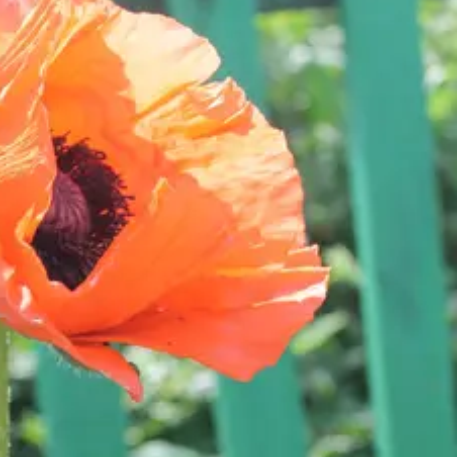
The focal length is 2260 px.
<question>please estimate depth for the seed pod in flower center
(in cm)</question>
<answer>53.7 centimeters.</answer>
<question>Estimate depth: the orange poppy flower. (in cm)</question>
<answer>53.9 centimeters.</answer>
<question>Report the depth value at the poppy petal at column 13, row 140. (in cm)</question>
<answer>49.7 centimeters.</answer>
